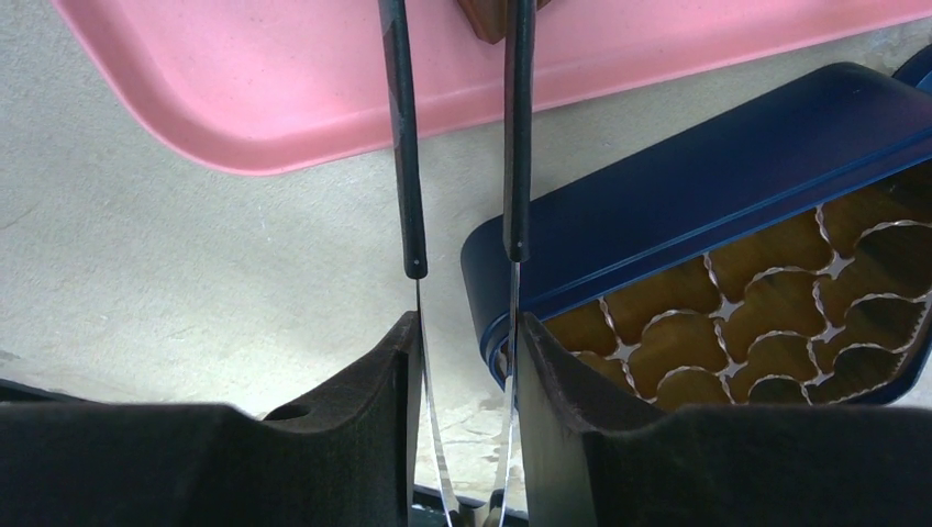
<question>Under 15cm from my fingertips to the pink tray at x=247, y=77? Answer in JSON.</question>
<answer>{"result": true}</answer>
